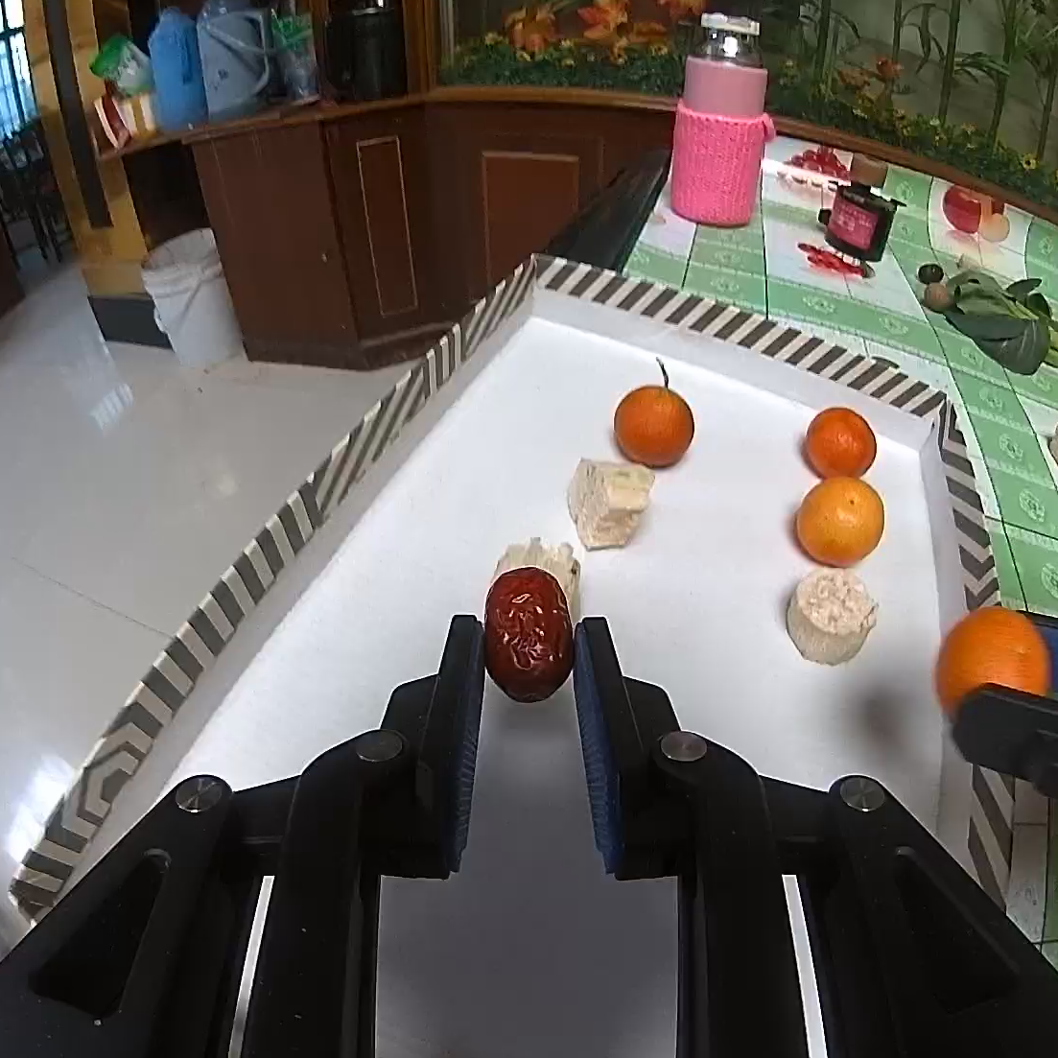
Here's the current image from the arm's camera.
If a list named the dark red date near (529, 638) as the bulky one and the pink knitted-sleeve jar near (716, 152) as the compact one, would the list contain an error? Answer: yes
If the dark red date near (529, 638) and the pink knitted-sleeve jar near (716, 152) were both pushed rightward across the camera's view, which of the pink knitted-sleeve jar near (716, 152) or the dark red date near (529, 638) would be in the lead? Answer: the pink knitted-sleeve jar
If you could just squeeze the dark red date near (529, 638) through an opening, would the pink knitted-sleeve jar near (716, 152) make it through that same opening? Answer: no
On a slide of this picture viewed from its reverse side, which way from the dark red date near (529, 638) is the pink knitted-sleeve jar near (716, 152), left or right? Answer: left
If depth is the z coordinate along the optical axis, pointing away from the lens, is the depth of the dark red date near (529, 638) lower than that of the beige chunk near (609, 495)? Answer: yes
